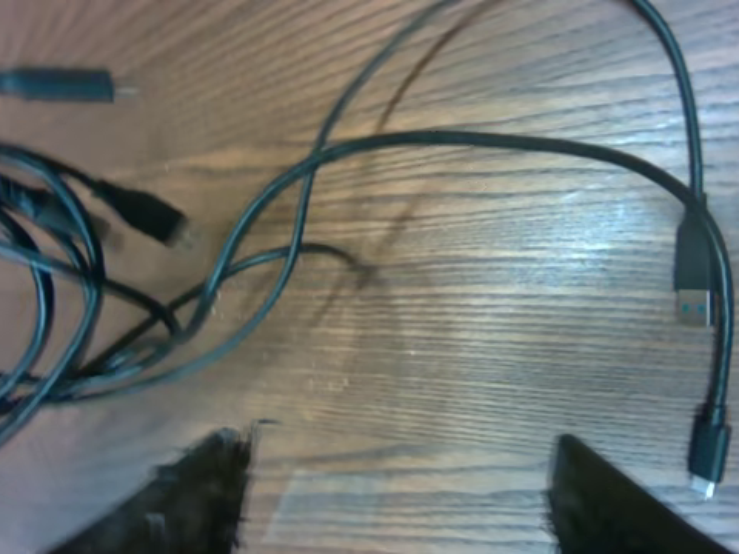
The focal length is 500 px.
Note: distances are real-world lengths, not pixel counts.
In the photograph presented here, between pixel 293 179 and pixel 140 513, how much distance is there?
0.228 metres

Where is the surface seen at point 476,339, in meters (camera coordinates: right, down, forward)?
(0.050, 0.029, 0.231)

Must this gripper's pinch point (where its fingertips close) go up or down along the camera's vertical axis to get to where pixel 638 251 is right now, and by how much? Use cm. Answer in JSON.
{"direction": "up", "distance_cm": 4.5}

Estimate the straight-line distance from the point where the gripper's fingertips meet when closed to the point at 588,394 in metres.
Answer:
0.143

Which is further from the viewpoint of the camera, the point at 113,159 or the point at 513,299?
the point at 113,159

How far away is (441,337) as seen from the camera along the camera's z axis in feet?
0.786

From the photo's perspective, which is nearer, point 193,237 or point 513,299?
point 513,299

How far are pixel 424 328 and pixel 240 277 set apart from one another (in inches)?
4.65

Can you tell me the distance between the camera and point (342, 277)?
264mm

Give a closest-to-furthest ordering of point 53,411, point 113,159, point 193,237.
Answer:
1. point 193,237
2. point 113,159
3. point 53,411

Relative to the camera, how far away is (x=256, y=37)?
28.3 centimetres

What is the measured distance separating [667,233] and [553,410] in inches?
3.49

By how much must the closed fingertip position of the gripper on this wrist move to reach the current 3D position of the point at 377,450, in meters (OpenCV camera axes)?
(-0.002, 0.056, 0.166)

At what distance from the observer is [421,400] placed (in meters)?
0.247

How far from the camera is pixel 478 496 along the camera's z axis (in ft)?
0.771

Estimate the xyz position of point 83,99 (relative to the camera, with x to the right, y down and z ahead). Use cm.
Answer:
(-19.8, -12.4, 36.0)

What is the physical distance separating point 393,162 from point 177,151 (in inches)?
5.92

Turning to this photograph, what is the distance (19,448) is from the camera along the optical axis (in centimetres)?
42.8

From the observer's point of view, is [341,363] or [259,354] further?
[259,354]

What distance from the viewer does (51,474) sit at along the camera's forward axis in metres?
0.407

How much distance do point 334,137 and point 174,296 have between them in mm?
150

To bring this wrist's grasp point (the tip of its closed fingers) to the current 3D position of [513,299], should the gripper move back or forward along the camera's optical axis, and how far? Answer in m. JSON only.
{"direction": "forward", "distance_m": 0.126}

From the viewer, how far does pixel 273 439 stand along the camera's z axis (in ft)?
0.967

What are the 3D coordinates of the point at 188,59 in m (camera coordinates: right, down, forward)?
(-0.109, -0.132, 0.309)

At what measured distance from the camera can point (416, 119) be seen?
23.9cm

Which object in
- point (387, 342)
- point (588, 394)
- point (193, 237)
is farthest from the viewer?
point (193, 237)

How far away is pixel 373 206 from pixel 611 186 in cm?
11.2
